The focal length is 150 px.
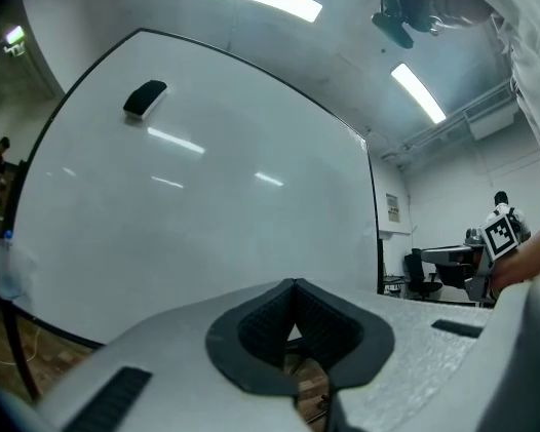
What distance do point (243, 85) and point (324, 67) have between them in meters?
2.14

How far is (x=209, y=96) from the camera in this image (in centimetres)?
36.7

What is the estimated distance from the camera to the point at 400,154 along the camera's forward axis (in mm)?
2589

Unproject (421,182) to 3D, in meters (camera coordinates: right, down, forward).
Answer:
(3.583, -0.762, 2.615)

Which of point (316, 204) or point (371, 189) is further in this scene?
point (371, 189)

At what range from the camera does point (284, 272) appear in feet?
1.31

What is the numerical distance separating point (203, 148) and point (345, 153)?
1.931ft

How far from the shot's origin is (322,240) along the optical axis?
0.47m

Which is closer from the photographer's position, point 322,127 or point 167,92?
point 167,92

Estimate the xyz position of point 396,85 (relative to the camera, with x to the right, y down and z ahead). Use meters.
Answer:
(1.891, -2.008, 1.418)

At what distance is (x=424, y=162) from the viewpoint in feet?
8.24

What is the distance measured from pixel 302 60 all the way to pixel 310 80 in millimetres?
344

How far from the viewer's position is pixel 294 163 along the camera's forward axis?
46.7 cm

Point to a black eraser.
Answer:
(145, 99)

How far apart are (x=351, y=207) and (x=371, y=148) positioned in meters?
3.14

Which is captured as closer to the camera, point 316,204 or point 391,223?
point 316,204

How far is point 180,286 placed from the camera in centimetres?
28.8

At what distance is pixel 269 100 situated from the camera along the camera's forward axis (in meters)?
0.46
